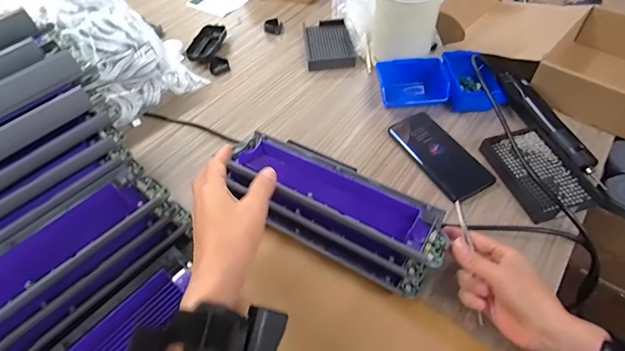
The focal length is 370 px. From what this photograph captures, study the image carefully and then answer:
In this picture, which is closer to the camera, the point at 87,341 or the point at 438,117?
the point at 87,341

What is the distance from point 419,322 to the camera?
1.293 feet

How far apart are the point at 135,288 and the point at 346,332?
0.769 feet

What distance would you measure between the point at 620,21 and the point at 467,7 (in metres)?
0.261

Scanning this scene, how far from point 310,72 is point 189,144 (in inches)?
10.15

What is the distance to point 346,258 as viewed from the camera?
1.356ft

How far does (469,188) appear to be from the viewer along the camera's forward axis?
0.505 meters

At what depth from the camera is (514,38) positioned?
756mm

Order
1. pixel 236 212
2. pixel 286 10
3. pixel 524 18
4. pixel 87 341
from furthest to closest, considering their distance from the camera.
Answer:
pixel 286 10 > pixel 524 18 > pixel 87 341 > pixel 236 212

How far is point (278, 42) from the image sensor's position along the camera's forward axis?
765mm

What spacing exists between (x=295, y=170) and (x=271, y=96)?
8.72 inches

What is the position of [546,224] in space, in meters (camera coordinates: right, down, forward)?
(0.301, 0.063, 0.471)

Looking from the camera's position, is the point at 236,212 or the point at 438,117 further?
the point at 438,117

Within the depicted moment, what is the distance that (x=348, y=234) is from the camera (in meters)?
0.407

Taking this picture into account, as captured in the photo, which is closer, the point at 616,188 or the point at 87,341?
the point at 87,341

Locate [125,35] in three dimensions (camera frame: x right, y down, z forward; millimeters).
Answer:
(-288, -217, 564)

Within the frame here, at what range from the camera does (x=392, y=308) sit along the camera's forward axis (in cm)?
40.2

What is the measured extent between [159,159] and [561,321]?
54.5 cm

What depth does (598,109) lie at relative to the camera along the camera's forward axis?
0.554 m

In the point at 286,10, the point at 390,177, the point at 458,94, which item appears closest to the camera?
the point at 390,177

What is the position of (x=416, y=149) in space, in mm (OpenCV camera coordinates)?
(155, -39, 544)

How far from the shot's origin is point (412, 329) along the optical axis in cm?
39.3

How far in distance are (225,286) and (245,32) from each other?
0.665 metres
